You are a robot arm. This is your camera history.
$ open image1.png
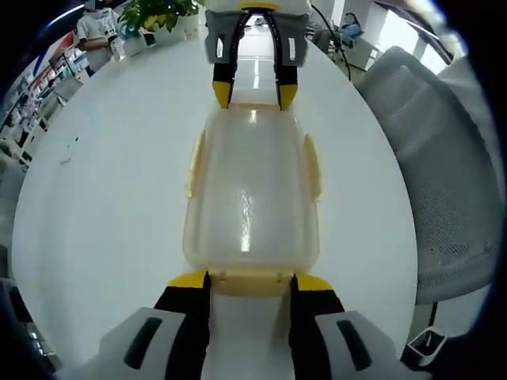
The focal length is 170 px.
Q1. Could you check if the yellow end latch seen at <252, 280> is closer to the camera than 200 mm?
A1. Yes.

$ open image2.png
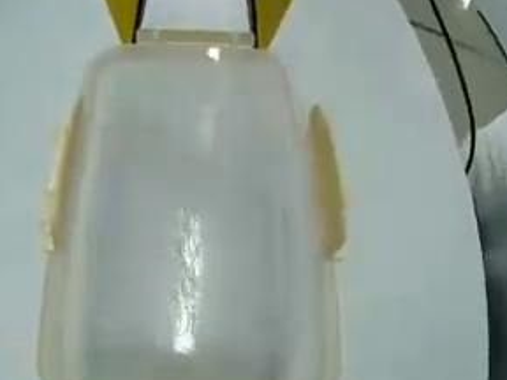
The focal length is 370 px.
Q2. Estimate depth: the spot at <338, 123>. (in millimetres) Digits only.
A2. 287

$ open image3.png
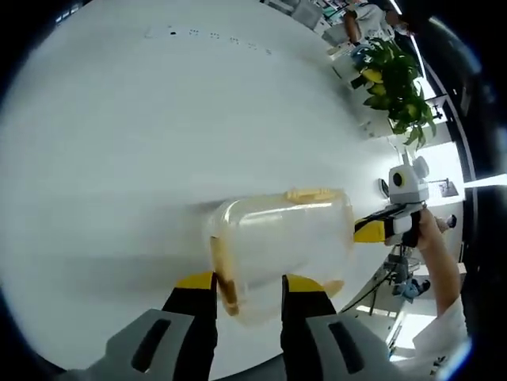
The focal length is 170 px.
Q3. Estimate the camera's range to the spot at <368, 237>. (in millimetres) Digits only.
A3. 175

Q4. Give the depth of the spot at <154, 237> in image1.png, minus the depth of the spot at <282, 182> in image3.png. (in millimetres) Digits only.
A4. -102

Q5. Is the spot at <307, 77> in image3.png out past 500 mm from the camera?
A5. No.

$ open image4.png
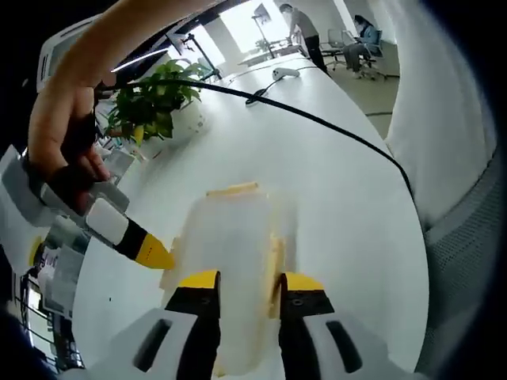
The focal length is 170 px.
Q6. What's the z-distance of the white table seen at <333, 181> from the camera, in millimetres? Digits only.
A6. 214

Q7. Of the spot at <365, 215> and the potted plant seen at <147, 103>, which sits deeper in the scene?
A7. potted plant seen at <147, 103>

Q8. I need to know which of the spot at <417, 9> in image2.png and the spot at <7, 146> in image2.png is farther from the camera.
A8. spot at <417, 9> in image2.png

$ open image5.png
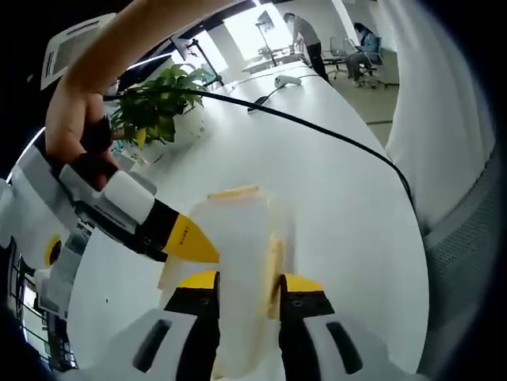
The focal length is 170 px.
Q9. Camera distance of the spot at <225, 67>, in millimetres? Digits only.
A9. 3439

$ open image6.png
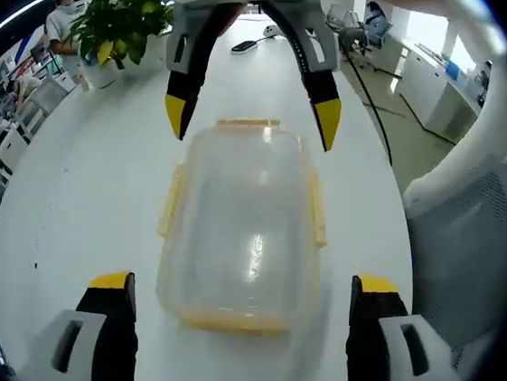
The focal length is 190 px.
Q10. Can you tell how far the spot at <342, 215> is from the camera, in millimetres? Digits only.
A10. 207

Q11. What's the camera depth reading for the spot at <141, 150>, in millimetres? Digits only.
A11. 267

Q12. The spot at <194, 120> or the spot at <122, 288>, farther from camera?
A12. spot at <194, 120>

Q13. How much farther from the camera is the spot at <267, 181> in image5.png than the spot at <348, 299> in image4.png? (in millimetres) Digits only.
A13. 157

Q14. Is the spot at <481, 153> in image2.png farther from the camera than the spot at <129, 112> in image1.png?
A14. Yes.

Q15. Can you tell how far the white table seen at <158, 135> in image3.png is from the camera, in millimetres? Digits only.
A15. 157

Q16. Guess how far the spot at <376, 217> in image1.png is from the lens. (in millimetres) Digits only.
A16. 143

